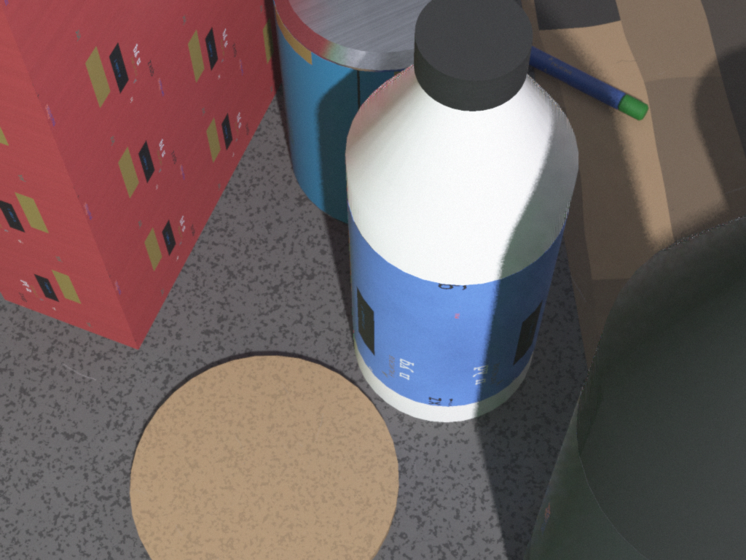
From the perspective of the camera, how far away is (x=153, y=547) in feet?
1.450

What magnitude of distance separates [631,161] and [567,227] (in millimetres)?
42

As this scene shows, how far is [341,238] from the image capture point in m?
0.504

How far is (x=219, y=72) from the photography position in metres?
0.464

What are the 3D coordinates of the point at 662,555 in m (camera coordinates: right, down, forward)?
(0.064, 0.061, 0.284)

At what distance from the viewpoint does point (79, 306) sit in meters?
0.465

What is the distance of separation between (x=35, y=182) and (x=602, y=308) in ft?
0.718

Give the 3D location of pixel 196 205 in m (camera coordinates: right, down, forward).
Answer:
(-0.067, -0.029, 0.488)

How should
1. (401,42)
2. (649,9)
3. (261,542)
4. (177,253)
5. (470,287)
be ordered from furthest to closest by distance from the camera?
(649,9) → (177,253) → (261,542) → (401,42) → (470,287)

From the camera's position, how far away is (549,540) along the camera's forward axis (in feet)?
1.175

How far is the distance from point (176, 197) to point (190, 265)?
42mm

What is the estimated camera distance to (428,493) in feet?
1.492

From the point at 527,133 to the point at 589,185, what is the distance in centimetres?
17.5

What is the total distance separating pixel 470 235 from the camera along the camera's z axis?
1.160 feet

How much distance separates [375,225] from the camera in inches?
14.36

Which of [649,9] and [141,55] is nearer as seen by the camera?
[141,55]

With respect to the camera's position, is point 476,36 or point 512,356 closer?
point 476,36
